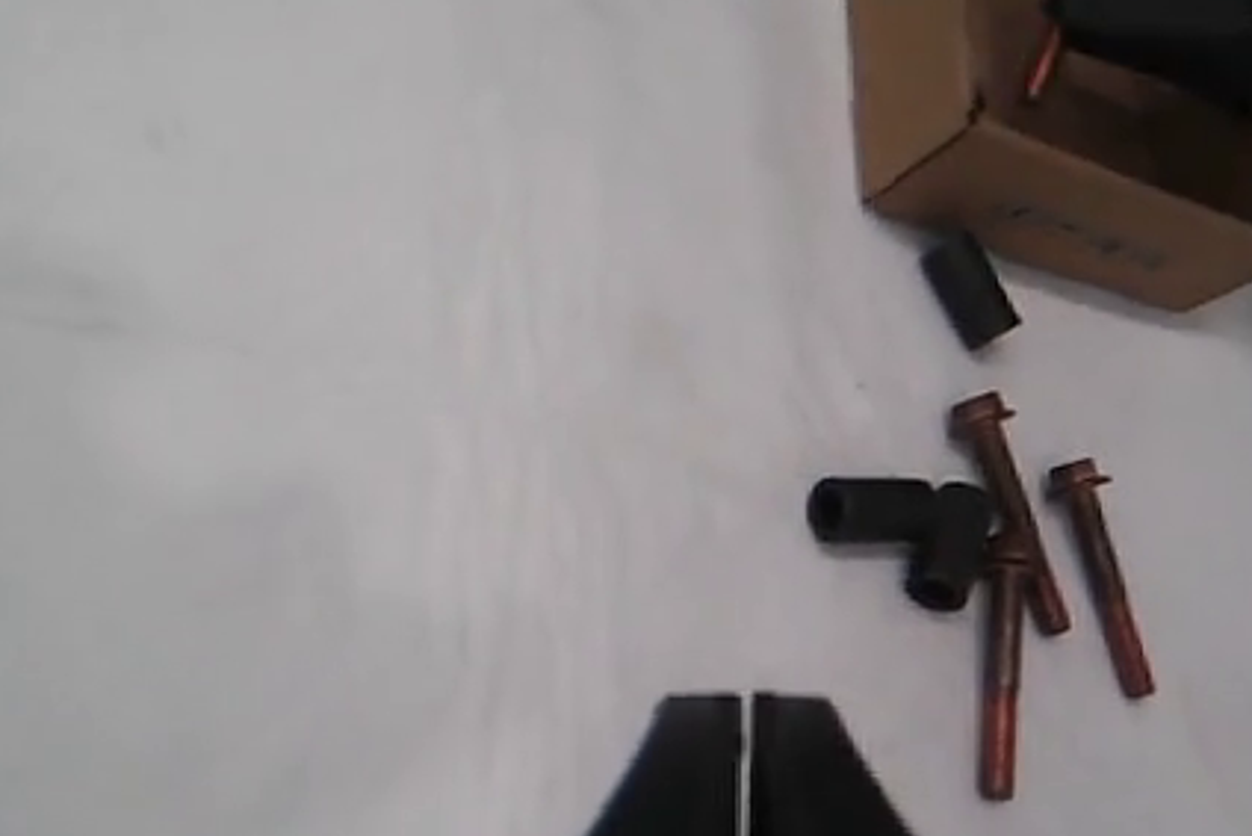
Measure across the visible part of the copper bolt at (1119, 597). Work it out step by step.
Actual size ≈ 7.1 cm
Opposite edges: (1070, 466), (1153, 687)
Size in the image = √((1153 − 1070)² + (687 − 466)²) = 236 px
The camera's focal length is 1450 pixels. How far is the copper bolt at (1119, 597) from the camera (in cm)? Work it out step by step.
Depth = focal length × actual size / size in the image = 1450 × 7.1 / 236 = 43.6 cm
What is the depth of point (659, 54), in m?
0.425
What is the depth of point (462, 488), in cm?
33.9
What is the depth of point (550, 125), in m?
0.392
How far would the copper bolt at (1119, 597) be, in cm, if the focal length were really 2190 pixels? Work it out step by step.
Depth = focal length × actual size / size in the image = 2190 × 7.1 / 236 = 65.9 cm
